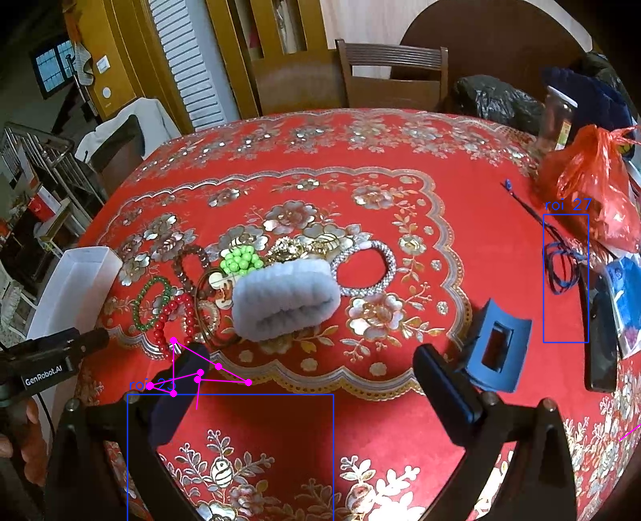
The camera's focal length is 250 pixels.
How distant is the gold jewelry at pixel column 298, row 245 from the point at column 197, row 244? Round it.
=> 13 cm
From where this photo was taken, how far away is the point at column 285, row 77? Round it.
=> 71 cm
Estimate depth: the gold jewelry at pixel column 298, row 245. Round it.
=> 24 cm
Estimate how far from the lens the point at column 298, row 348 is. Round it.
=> 19 cm
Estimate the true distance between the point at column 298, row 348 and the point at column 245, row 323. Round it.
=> 5 cm
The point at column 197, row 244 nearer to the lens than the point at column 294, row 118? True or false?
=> True
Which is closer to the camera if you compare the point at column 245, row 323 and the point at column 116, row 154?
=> The point at column 245, row 323
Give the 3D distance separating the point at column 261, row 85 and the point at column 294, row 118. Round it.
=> 53 cm
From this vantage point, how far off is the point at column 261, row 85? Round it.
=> 75 cm
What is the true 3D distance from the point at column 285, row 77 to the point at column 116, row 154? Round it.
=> 81 cm
